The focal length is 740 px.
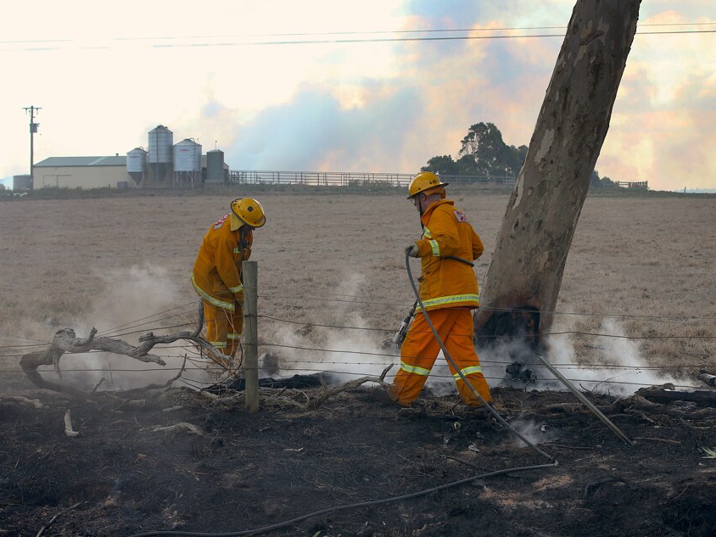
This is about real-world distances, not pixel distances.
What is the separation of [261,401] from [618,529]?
9.97 feet

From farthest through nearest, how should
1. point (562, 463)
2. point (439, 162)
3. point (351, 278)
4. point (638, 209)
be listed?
point (439, 162) → point (638, 209) → point (351, 278) → point (562, 463)

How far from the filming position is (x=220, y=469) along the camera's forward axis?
485cm

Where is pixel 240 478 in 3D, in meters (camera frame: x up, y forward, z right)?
(-1.34, 4.70, -0.75)

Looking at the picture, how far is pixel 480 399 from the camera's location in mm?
5846

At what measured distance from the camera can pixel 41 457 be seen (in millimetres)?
4886

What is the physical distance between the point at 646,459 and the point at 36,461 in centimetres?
408

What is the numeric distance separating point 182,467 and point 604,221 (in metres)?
24.6

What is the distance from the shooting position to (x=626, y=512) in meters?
4.16

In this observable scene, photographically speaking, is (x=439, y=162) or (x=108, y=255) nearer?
(x=108, y=255)

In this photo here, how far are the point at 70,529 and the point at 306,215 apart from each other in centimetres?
2513

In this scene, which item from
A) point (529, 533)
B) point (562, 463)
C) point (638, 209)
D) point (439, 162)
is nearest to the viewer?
point (529, 533)

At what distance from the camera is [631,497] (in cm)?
428

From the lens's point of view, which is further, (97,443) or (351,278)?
(351,278)

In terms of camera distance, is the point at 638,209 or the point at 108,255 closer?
the point at 108,255

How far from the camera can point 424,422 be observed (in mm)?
5877

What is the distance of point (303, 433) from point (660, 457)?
99.0 inches

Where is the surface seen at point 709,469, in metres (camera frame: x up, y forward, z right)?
(-1.28, 4.77, 2.24)

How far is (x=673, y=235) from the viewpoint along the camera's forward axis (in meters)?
23.1

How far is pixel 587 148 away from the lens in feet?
24.1

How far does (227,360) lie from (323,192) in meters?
33.4

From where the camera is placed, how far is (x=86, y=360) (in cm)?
815

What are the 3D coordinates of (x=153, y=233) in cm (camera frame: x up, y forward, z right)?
(111, 2356, -654)
